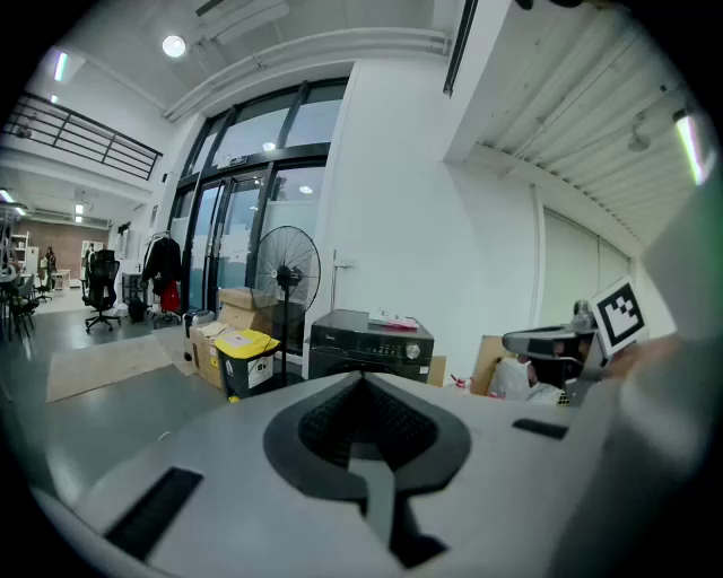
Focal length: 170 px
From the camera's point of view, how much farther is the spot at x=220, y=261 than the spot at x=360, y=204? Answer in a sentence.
The offset in depth of the spot at x=220, y=261 relative to the spot at x=360, y=204 is 0.57 m.
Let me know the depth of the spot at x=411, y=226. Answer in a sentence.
The range from the camera to the spot at x=411, y=226 is 1.46 m.
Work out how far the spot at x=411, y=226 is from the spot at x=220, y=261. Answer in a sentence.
The actual distance between the spot at x=411, y=226 and the spot at x=220, y=261 is close to 2.60 m.
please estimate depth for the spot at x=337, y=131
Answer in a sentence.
From the viewpoint of this photo, the spot at x=337, y=131 is 1.51 m away.
